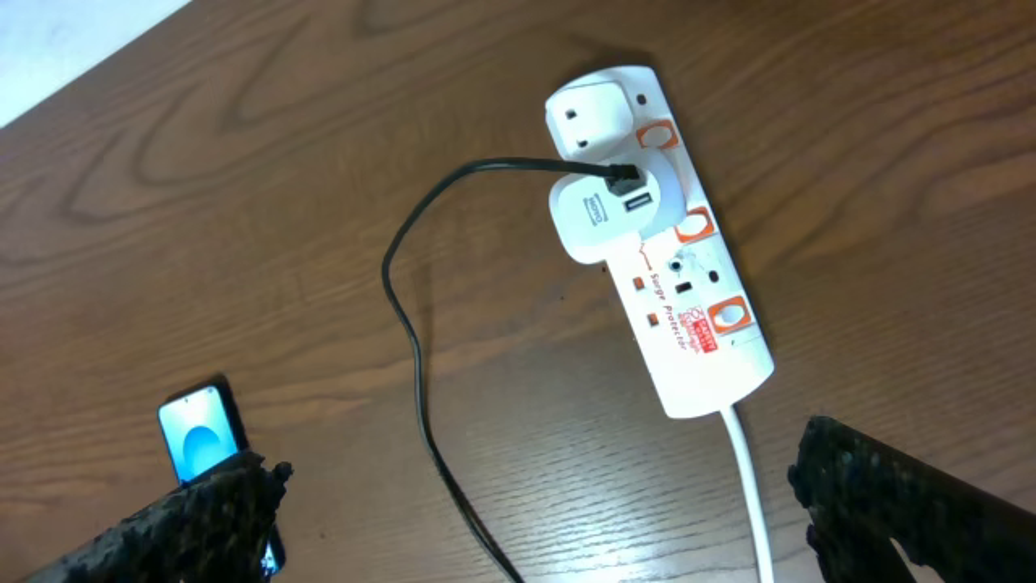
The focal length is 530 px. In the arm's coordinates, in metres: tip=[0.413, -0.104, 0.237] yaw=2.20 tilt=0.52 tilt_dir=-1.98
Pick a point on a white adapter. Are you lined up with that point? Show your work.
White adapter: at (645, 229)
Going straight down, the gripper lands at: (624, 351)
Gap right in the image ~ 0.015 m
Gap up in the image ~ 0.070 m
Image right, in the arm's axes = (cos(yaw), sin(yaw)) = (cos(2.20), sin(2.20)) = (-0.589, 0.808)
Image up, in the arm's axes = (-sin(yaw), cos(yaw)) = (-0.808, -0.589)
Move = gap right * image right + gap up * image up = 0.015 * (-0.589, 0.808) + 0.070 * (-0.808, -0.589) = (-0.065, -0.029) m
New position = tip + move = (0.413, -0.104) + (-0.065, -0.029) = (0.348, -0.133) m
Distance to move = sqrt((-0.065)**2 + (-0.029)**2) = 0.071 m
Lined up (within 0.02 m)? 0.071 >= 0.02, so no
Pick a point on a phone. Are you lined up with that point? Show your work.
Phone: at (199, 420)
Going straight down, the gripper lands at: (624, 351)
Gap right in the image ~ -0.337 m
Gap up in the image ~ -0.069 m
Image right, in the arm's axes = (cos(yaw), sin(yaw)) = (cos(2.20), sin(2.20)) = (-0.589, 0.808)
Image up, in the arm's axes = (-sin(yaw), cos(yaw)) = (-0.808, -0.589)
Move = gap right * image right + gap up * image up = -0.337 * (-0.589, 0.808) + (-0.069) * (-0.808, -0.589) = (0.254, -0.232) m
New position = tip + move = (0.413, -0.104) + (0.254, -0.232) = (0.667, -0.336) m
Distance to move = sqrt(0.254**2 + (-0.232)**2) = 0.344 m
Lined up (within 0.02 m)? 0.344 >= 0.02, so no
